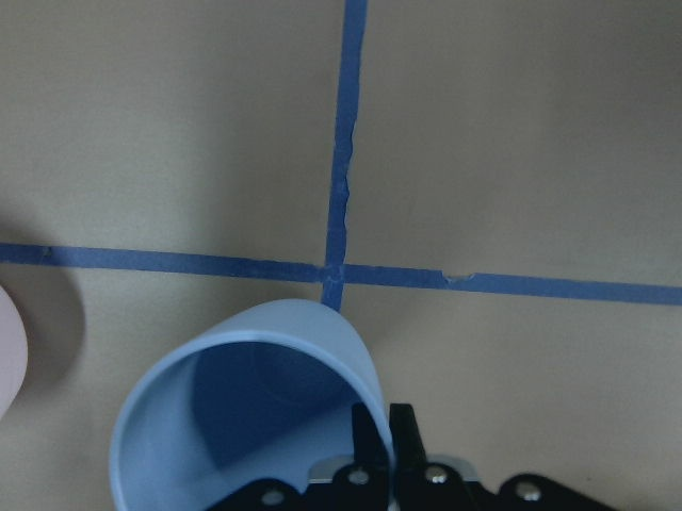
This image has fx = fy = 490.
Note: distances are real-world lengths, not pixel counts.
The Euclidean distance from point (273,377) to point (135,48) measures 16.4 centimeters.
The z-distance from the camera to point (587,49) is 22.5 centimeters.
Along the camera's viewing axis, point (607,165) is 23.6 centimeters out.
The straight-line distance between point (66,175) and point (504,85) is 20.7 centimeters.
The distance between the camera and point (504,85) comes out to 22.7 centimeters.
Point (331,423) lies at a distance from point (587,49) of about 20.5 centimeters.
Point (273,377) lies at roughly 24.1 centimeters from the camera.
Looking through the camera, point (331,423) is about 22.0 centimeters away.
